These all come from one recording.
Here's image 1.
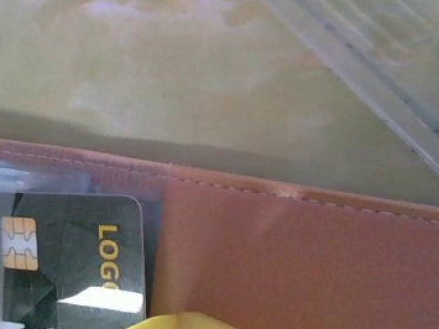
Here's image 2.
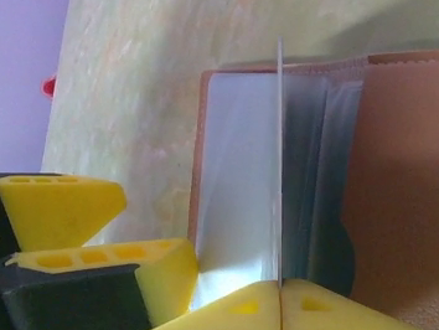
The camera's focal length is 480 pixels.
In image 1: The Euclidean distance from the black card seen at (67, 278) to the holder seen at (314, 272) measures 5.1 cm.
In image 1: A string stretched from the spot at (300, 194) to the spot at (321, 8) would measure 3.7 cm.
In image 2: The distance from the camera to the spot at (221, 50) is 21.3 cm.
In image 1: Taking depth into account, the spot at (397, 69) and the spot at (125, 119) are 5.7 cm apart.
